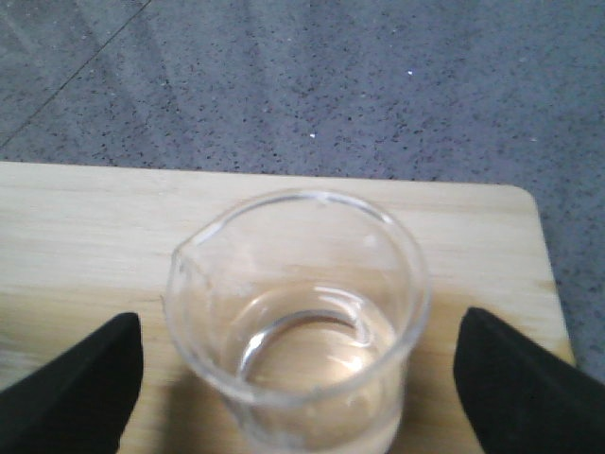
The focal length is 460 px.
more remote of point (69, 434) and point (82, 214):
point (82, 214)
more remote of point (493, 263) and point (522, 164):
point (522, 164)
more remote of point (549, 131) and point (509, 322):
point (549, 131)
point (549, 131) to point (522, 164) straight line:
0.031m
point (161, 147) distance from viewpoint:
0.251m
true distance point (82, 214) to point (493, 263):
0.160m
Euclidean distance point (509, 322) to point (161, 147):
0.191m
